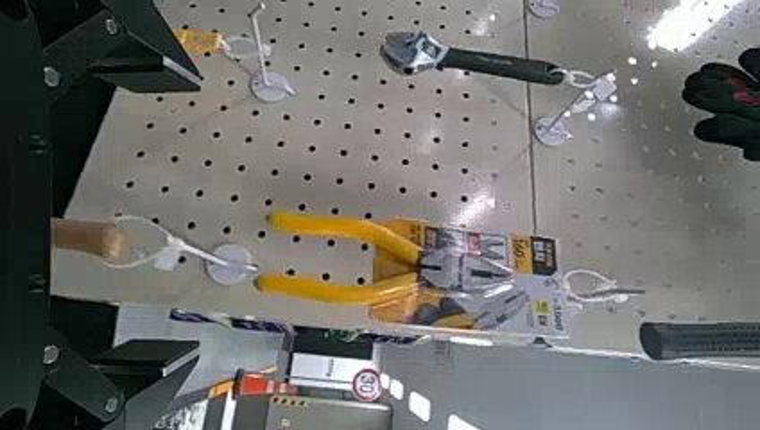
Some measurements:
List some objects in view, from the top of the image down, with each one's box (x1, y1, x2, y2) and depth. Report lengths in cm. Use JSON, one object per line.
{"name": "white metal pegboard hook", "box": [251, 2, 296, 102], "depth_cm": 36.8}
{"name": "black and red glove", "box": [683, 48, 760, 161], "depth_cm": 31.8}
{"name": "black rubber tool handle", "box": [437, 48, 565, 86], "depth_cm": 30.5}
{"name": "white metal pegboard hook", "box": [534, 68, 617, 147], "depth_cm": 39.4}
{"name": "yellow tool handle", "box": [269, 211, 421, 265], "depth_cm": 24.4}
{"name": "yellow-handled pliers", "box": [256, 211, 511, 305], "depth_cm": 24.3}
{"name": "wooden tool handle", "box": [52, 219, 125, 258], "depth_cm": 21.6}
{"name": "yellow tool handle", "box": [256, 274, 418, 305], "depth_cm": 23.5}
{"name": "black rubber tool handle", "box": [640, 322, 760, 360], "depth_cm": 25.6}

